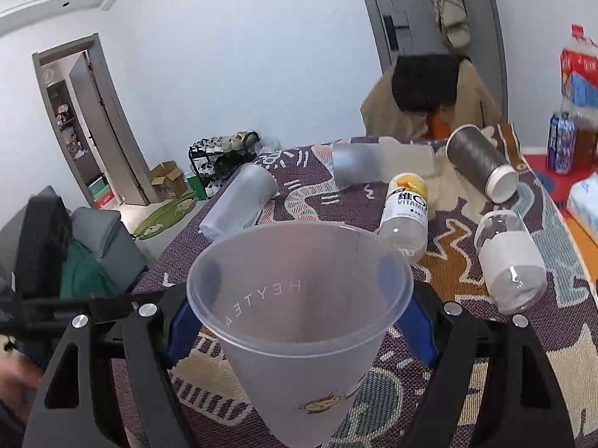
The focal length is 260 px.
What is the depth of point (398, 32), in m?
1.356
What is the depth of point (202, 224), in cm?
42.1
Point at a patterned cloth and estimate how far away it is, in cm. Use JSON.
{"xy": [400, 386], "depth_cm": 17.3}
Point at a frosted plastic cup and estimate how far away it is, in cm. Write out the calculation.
Position in the image: (252, 187)
Opposite edges: (222, 193), (254, 216)
Apparent size = √((254 − 222)² + (216 − 193)²) = 39 px
Actual size ≈ 7.1 cm
Depth = focal length × actual size / apparent size = 260 × 7.1 / 39 = 47.3 cm
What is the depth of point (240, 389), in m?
0.208
